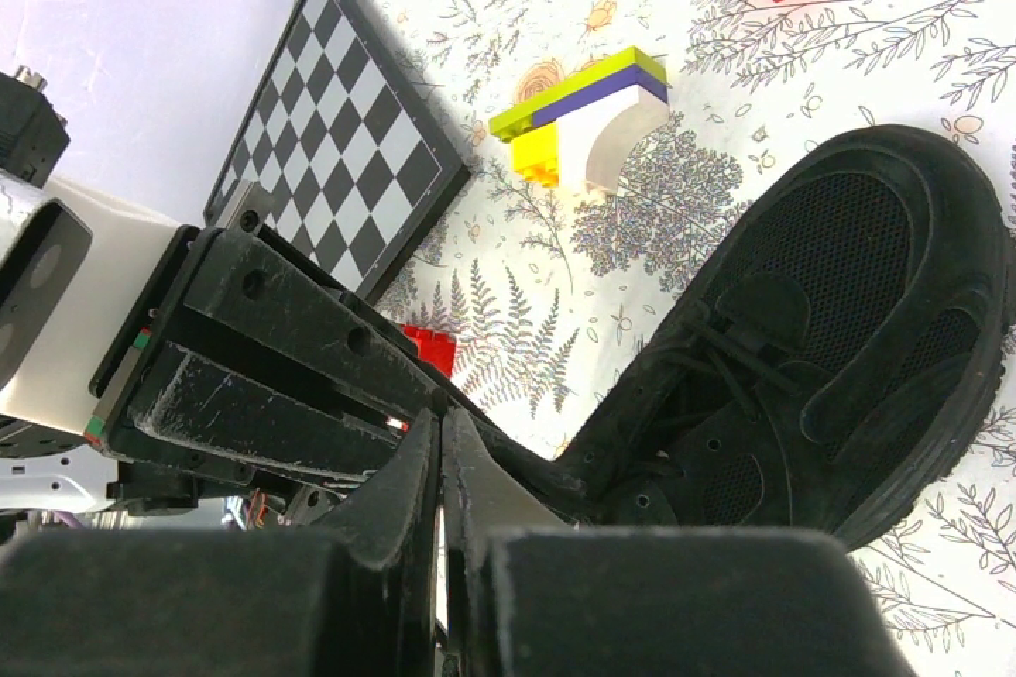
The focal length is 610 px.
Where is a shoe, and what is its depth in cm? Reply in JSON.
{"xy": [795, 405], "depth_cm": 19.7}
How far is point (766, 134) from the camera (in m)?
0.28
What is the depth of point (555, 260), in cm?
35.8
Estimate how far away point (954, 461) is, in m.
0.21
